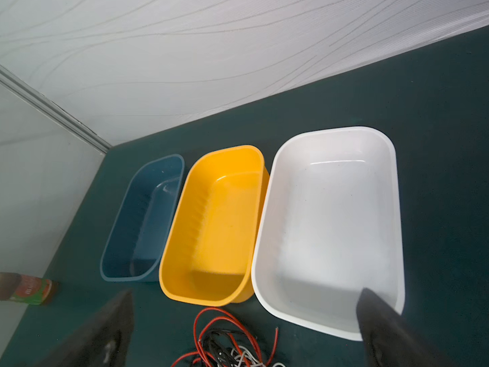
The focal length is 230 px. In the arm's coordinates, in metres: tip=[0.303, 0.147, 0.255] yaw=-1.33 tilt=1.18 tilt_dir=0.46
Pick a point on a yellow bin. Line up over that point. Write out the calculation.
Yellow bin: pixel (206, 262)
Spot straight below the gripper: (337, 345)
Error right in the image ≈ -0.195 m
Error up in the image ≈ 0.117 m
Image right, in the arm's axes = (cos(yaw), sin(yaw)) = (cos(-1.33), sin(-1.33)) = (0.238, -0.971)
Image up, in the arm's axes = (-sin(yaw), cos(yaw)) = (0.971, 0.238)
Move = error right × image right + error up × image up = -0.195 × (0.238, -0.971) + 0.117 × (0.971, 0.238) = (0.067, 0.217) m
New position = tip + move = (0.303, 0.147) + (0.067, 0.217) = (0.370, 0.364) m
Distance to move = √(0.067² + 0.217²) = 0.227 m
Lined up before the move (within 0.02 m)? 0.227 ≥ 0.02, so no
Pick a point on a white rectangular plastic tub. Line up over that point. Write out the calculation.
White rectangular plastic tub: pixel (329, 241)
Spot straight below the gripper: (337, 345)
Error right in the image ≈ 0.019 m (measured in the arm's xy plane; from this camera angle, the point appears left of the landing spot)
Error up in the image ≈ 0.114 m
Image right, in the arm's axes = (cos(yaw), sin(yaw)) = (cos(-1.33), sin(-1.33)) = (0.238, -0.971)
Image up, in the arm's axes = (-sin(yaw), cos(yaw)) = (0.971, 0.238)
Move = error right × image right + error up × image up = 0.019 × (0.238, -0.971) + 0.114 × (0.971, 0.238) = (0.115, 0.009) m
New position = tip + move = (0.303, 0.147) + (0.115, 0.009) = (0.418, 0.156) m
Distance to move = √(0.115² + 0.009²) = 0.115 m
Lined up before the move (within 0.02 m)? 0.115 ≥ 0.02, so no
